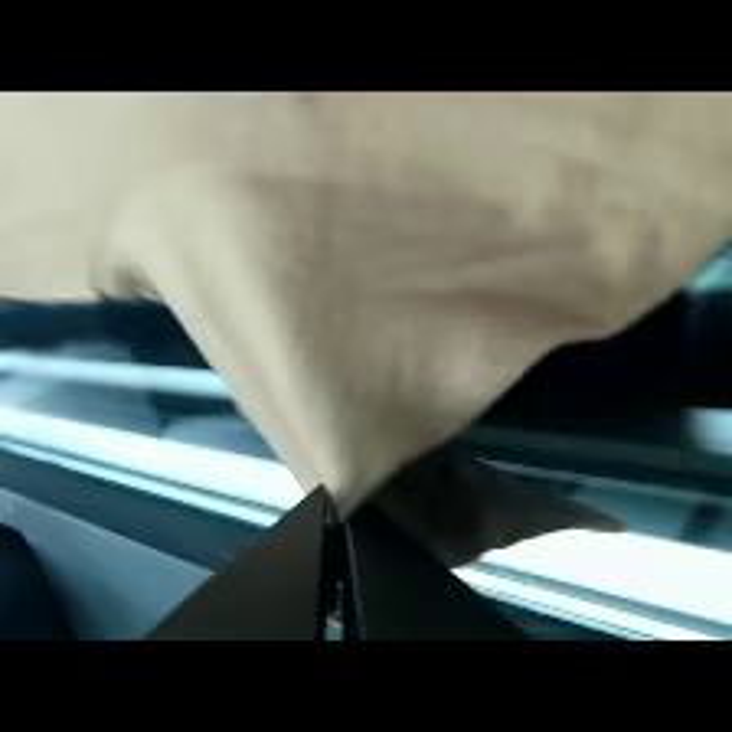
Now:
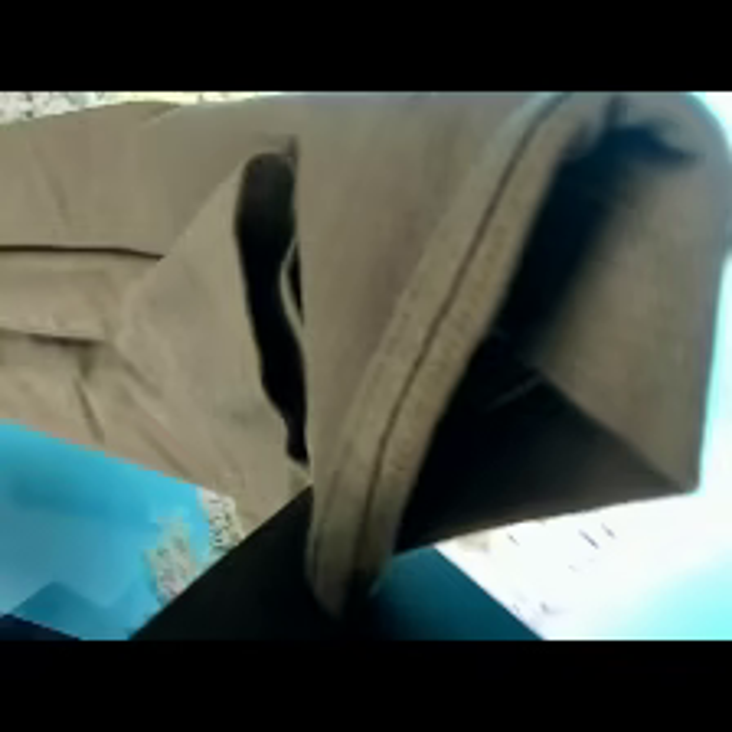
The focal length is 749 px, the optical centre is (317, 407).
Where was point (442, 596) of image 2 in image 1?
on the gripper
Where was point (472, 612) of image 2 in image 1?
on the gripper
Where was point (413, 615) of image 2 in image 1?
on the gripper
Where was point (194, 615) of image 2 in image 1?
on the gripper
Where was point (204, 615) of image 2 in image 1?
on the gripper
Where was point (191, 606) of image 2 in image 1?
on the gripper
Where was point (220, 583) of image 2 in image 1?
on the gripper
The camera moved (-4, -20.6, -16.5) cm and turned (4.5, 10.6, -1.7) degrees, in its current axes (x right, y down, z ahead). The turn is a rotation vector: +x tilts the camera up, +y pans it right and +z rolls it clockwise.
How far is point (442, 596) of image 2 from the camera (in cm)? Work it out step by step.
Same point in image 1: it moves with the camera, so can't triangulate
Depth ~ 10.9 cm
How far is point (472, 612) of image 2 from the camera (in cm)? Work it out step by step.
Same point in image 1: it moves with the camera, so can't triangulate
Depth ~ 10.4 cm
